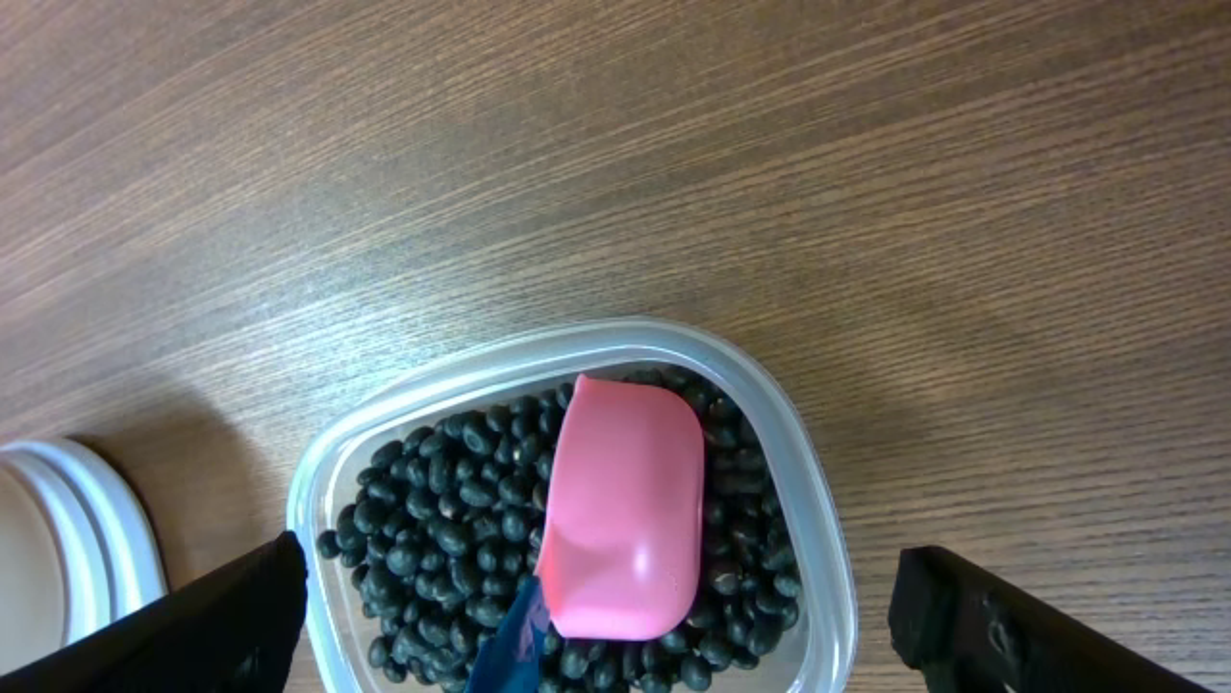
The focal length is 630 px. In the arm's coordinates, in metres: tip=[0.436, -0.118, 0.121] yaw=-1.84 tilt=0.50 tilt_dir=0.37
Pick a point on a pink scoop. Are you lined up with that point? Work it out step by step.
Pink scoop: pixel (622, 538)
Going straight down, the gripper lands at: (699, 468)
Offset right in the picture ≈ -0.016 m
Offset up in the picture ≈ -0.015 m
Picture right, in the arm's axes = (cos(yaw), sin(yaw)) = (cos(-1.84), sin(-1.84)) = (-0.266, -0.964)
Picture up, in the arm's axes = (-sin(yaw), cos(yaw)) = (0.964, -0.266)
Move = offset right * picture right + offset up * picture up = -0.016 * (-0.266, -0.964) + (-0.015) * (0.964, -0.266) = (-0.010, 0.019) m
Goal = tip + move = (0.436, -0.118) + (-0.010, 0.019) = (0.426, -0.099) m
Length of the move = sqrt((-0.010)^2 + 0.019^2) = 0.021 m
Lined up (within 0.02 m)? 0.021 >= 0.02, so no
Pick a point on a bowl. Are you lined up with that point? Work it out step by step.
Bowl: pixel (497, 372)
Going straight down, the gripper lands at: (699, 468)
Offset right in the picture ≈ -0.053 m
Offset up in the picture ≈ 0.025 m
Picture right, in the arm's axes = (cos(yaw), sin(yaw)) = (cos(-1.84), sin(-1.84)) = (-0.266, -0.964)
Picture up, in the arm's axes = (-sin(yaw), cos(yaw)) = (0.964, -0.266)
Move = offset right * picture right + offset up * picture up = -0.053 * (-0.266, -0.964) + 0.025 * (0.964, -0.266) = (0.038, 0.044) m
Goal = tip + move = (0.436, -0.118) + (0.038, 0.044) = (0.474, -0.074) m
Length of the move = sqrt(0.038^2 + 0.044^2) = 0.058 m
Lined up (within 0.02 m)? 0.058 >= 0.02, so no
